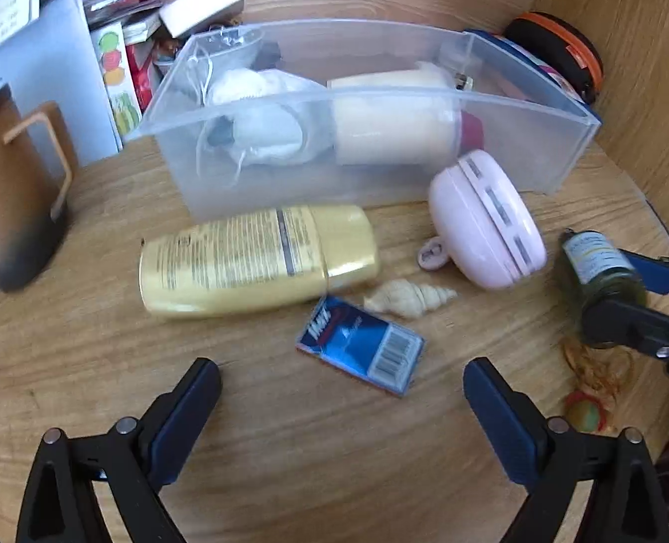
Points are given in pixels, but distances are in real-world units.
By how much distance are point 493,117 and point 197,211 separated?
0.500 feet

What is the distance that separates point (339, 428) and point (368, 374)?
2.4 centimetres

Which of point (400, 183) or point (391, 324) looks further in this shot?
point (400, 183)

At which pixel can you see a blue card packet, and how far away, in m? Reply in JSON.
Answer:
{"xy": [360, 350], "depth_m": 0.117}

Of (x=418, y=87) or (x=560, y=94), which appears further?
(x=560, y=94)

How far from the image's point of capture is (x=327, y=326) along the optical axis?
0.121 meters

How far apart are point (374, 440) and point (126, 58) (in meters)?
0.290

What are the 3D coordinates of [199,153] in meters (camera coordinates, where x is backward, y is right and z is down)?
(-0.106, -0.053, -0.047)

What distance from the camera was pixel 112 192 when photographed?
0.558 feet

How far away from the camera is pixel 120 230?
0.152 meters

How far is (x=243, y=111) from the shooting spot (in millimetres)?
96

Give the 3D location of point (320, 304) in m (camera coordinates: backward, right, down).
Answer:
(-0.128, -0.006, 0.014)

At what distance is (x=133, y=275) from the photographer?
13.7 cm

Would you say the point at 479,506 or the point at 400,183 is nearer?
the point at 479,506

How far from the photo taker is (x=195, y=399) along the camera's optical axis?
0.088 m

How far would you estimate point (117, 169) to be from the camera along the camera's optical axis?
0.603 ft

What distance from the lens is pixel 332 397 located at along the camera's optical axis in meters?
0.112

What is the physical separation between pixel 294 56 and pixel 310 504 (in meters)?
0.291
